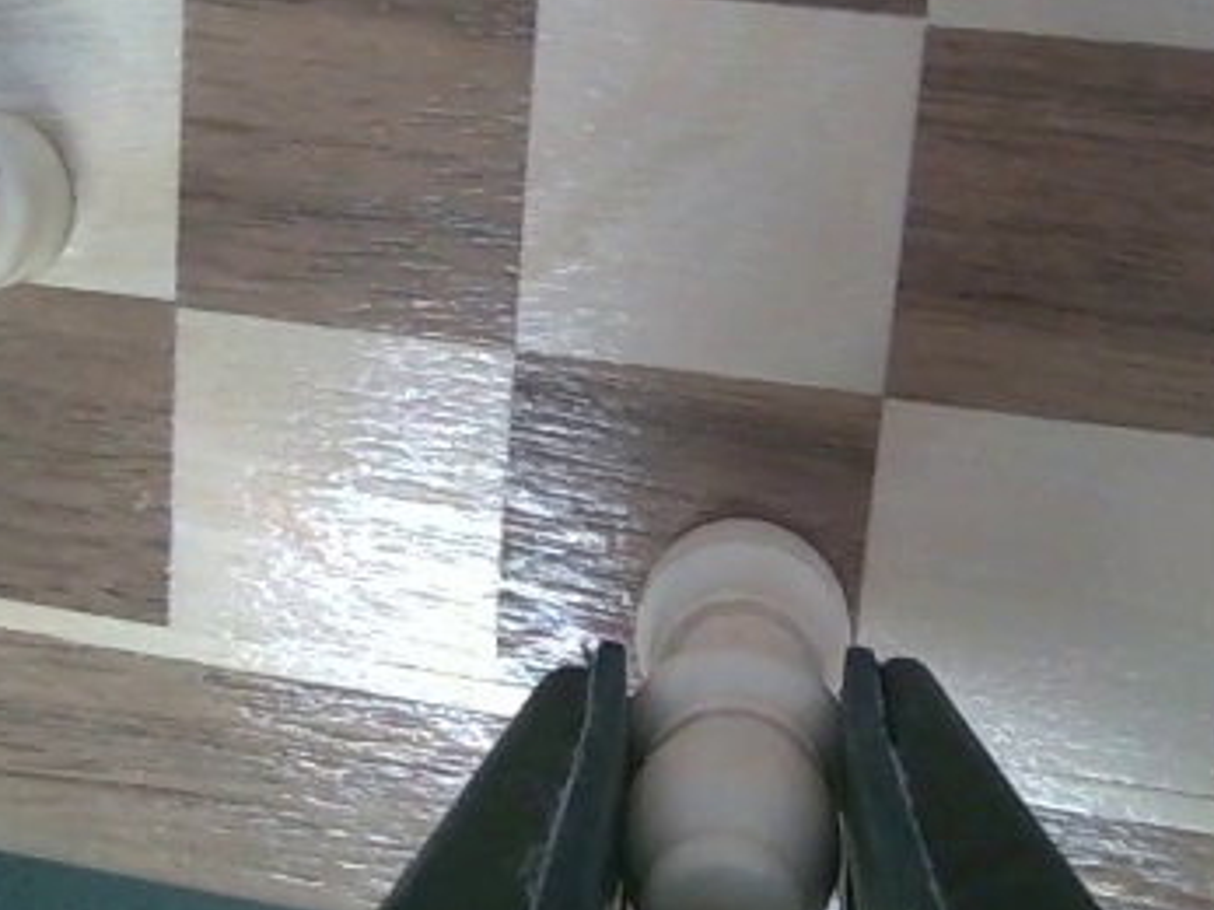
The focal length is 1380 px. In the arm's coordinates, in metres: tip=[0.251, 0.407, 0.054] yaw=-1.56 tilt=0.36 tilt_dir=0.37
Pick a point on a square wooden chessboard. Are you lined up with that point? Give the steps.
Square wooden chessboard: at (1023, 5)
Where the gripper would land: (732, 732)
Error right in the image ≈ 0.021 m
Error up in the image ≈ 0.051 m
Image right, in the arm's axes = (cos(yaw), sin(yaw)) = (cos(-1.56), sin(-1.56)) = (0.011, -1.000)
Image up, in the arm's axes = (-sin(yaw), cos(yaw)) = (1.000, 0.011)
Move = error right × image right + error up × image up = 0.021 × (0.011, -1.000) + 0.051 × (1.000, 0.011) = (0.051, -0.020) m
Target = tip + move = (0.251, 0.407) + (0.051, -0.020) = (0.302, 0.387) m
Distance to move = √(0.051² + (-0.020)²) = 0.055 m
Lined up (within 0.02 m)? 0.055 ≥ 0.02, so no
